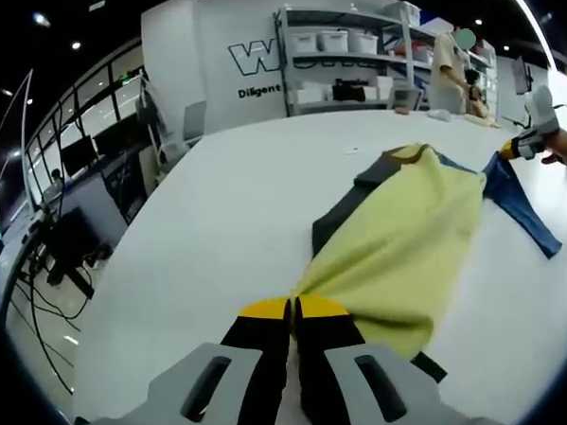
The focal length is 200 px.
<question>Please tell me the depth of the spot at (340, 181) as seen from the camera. Answer in cm. Answer in JSON.</question>
<answer>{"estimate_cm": 27.5}</answer>
<question>I'm wondering how far the spot at (215, 163) is from the spot at (378, 239). Answer in cm. Answer in JSON.</question>
<answer>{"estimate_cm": 40.9}</answer>
<question>which is deeper the spot at (378, 239) or the spot at (215, 163)
Answer in JSON.</question>
<answer>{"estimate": "spot at (215, 163)"}</answer>
<question>Is the spot at (345, 290) more remote from the camera than the spot at (239, 196)? Answer in JSON.</question>
<answer>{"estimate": false}</answer>
<question>Hey, which is nearer the camera, the spot at (157, 287) or the spot at (215, 89)? Answer in JSON.</question>
<answer>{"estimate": "spot at (157, 287)"}</answer>
<question>Straight-line distance, the spot at (345, 290) to the spot at (340, 181) (cm)? Answer in JSON.</question>
<answer>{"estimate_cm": 19.5}</answer>
